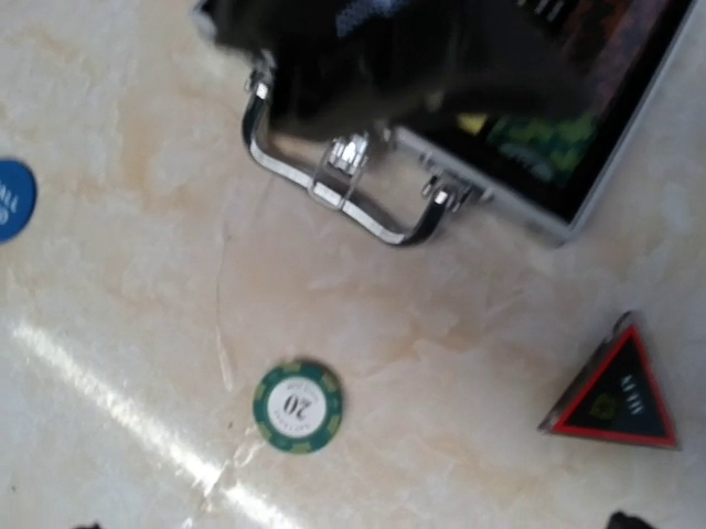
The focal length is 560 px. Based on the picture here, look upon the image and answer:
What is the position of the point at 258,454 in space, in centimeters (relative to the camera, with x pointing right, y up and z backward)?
(-4.1, -8.8, -25.1)

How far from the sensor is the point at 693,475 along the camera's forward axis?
23.4 centimetres

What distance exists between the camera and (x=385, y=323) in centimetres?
25.5

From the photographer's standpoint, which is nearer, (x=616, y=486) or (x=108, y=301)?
(x=616, y=486)

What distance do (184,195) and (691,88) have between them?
0.874 ft

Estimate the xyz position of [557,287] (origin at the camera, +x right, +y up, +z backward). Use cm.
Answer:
(9.7, -1.0, -25.1)

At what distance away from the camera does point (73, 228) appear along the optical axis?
10.75 inches

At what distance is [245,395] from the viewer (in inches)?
10.05

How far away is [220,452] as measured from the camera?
0.828 ft

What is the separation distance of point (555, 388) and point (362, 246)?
0.11 m

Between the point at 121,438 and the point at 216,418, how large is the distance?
5.0 cm

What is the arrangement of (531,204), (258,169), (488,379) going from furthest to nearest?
(258,169), (488,379), (531,204)

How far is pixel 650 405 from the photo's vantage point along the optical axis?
23.1cm

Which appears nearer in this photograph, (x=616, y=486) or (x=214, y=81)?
(x=616, y=486)

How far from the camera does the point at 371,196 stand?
0.859 ft

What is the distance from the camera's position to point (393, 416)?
249mm

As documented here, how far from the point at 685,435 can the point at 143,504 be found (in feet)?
0.86

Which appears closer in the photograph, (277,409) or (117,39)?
(277,409)

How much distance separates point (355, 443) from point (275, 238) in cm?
10.2

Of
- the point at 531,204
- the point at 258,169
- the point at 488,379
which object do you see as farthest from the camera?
the point at 258,169

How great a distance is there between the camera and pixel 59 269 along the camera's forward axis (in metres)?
0.27

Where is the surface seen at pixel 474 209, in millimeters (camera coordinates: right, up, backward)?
(59, 26, -259)

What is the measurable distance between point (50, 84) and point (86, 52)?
0.03 meters
